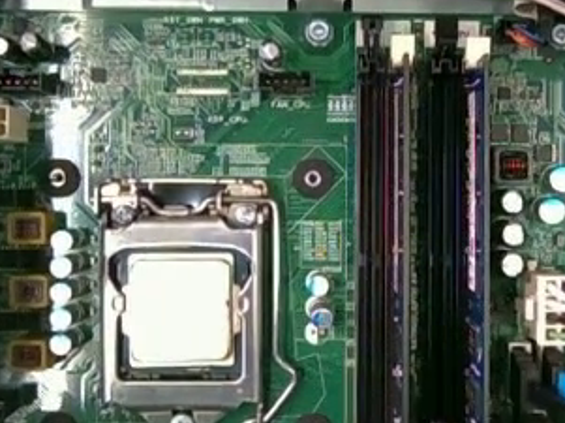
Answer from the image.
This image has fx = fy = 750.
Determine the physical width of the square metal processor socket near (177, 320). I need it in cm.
Best guess: 3.1 cm.
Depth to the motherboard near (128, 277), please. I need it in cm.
It's roughly 21.6 cm from the lens.
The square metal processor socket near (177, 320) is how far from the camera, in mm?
I'd say 215 mm.
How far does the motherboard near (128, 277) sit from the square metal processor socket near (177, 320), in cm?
About 1.9 cm, straight-line.
